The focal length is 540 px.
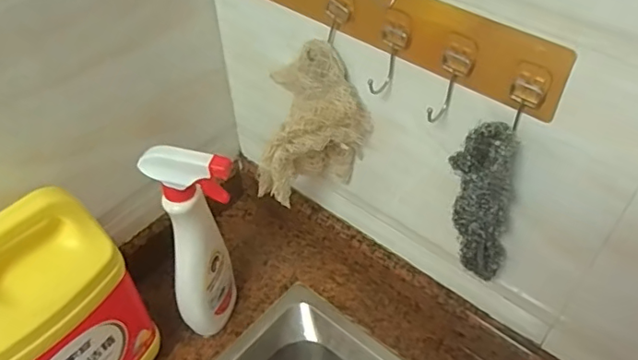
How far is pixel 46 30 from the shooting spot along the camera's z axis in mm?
488

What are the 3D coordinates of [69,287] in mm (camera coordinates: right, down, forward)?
(-213, 92, 463)

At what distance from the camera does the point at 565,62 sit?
37.9cm

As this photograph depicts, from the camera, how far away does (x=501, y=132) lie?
0.422 meters

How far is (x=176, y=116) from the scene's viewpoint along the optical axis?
2.165 feet

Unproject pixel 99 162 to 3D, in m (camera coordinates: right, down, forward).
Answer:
(-0.246, -0.019, 0.607)

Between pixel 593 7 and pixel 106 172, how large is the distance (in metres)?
0.511

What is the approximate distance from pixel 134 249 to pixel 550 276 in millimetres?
487

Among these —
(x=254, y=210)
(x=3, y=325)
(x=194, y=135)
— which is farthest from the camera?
(x=254, y=210)

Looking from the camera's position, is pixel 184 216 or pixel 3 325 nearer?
pixel 3 325

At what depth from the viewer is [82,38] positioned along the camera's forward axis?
0.520 metres

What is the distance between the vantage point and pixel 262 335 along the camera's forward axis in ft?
2.183

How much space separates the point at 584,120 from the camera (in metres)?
0.400

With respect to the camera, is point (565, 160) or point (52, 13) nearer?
point (565, 160)

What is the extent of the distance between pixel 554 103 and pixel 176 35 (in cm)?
40.3

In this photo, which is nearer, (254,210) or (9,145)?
(9,145)

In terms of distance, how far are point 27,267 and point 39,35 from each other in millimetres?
204

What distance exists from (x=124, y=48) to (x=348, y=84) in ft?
0.777

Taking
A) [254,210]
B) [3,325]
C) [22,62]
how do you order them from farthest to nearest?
1. [254,210]
2. [22,62]
3. [3,325]

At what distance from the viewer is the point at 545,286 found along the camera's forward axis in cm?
54.9

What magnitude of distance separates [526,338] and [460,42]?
0.339 metres

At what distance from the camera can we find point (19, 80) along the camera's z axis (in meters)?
0.487

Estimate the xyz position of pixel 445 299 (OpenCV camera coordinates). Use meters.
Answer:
(0.147, 0.138, 0.628)
